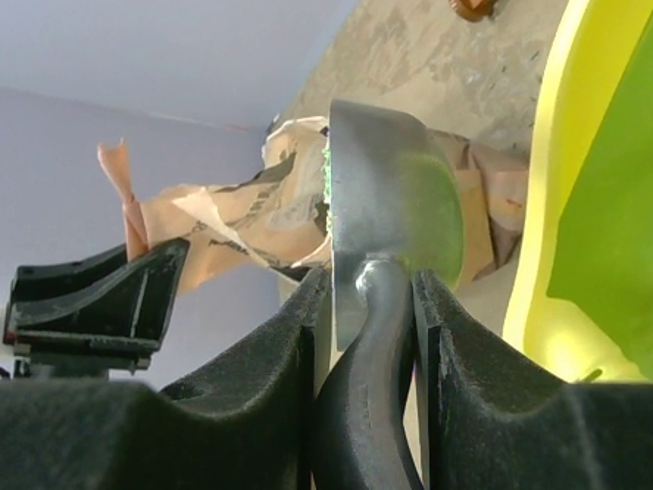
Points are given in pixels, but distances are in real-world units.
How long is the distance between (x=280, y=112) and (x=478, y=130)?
586 mm

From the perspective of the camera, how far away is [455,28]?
1.782 feet

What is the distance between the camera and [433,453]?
96 mm

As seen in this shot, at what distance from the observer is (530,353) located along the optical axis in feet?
0.98

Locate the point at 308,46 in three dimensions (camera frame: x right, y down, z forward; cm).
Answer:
(-2.7, -30.0, 86.4)

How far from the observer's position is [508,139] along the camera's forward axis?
46.5 centimetres

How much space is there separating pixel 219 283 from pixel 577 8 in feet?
2.64

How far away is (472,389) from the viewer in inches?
2.87

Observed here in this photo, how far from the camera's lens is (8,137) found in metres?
0.91

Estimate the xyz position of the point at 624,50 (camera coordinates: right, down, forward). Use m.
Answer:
(0.139, -0.091, 0.254)

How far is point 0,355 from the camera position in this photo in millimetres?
405

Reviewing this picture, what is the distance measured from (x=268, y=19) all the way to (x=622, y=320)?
2.119 ft

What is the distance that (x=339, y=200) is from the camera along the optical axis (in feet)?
0.52

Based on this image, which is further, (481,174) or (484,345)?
(481,174)

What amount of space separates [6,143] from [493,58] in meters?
0.76

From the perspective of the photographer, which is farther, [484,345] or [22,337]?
[22,337]

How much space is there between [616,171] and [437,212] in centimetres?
18.1

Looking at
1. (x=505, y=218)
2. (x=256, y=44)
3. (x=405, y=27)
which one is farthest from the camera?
(x=256, y=44)

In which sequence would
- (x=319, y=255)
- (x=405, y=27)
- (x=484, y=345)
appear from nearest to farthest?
1. (x=484, y=345)
2. (x=319, y=255)
3. (x=405, y=27)

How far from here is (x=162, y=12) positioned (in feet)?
2.59

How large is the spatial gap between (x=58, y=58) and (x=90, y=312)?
606 millimetres

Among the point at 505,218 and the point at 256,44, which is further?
the point at 256,44

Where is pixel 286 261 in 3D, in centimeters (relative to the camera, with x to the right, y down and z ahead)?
(-2.5, 1.0, 37.9)
